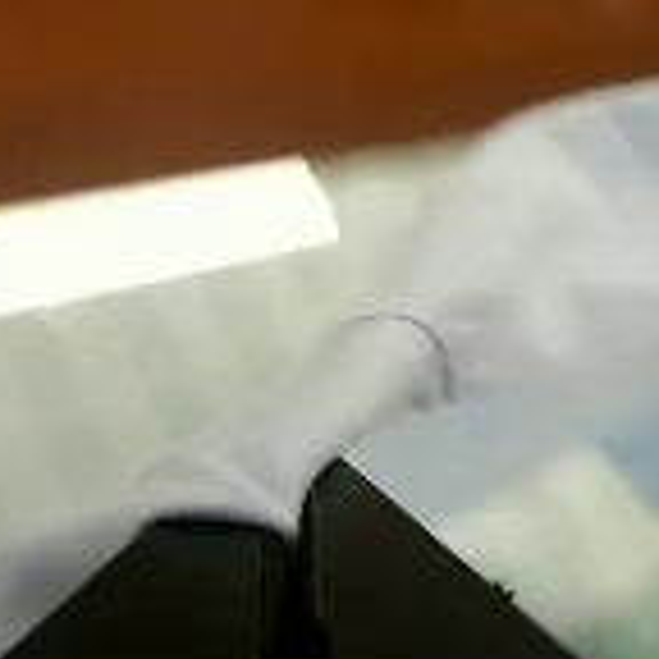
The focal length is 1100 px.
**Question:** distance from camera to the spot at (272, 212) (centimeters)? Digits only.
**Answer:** 85.6

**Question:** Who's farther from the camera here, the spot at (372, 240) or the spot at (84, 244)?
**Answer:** spot at (372, 240)

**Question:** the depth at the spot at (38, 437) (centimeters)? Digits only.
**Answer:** 68.3

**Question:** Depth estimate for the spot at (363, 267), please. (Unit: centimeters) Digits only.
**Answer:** 86.5

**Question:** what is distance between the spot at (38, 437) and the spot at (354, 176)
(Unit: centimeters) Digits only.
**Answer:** 36.6

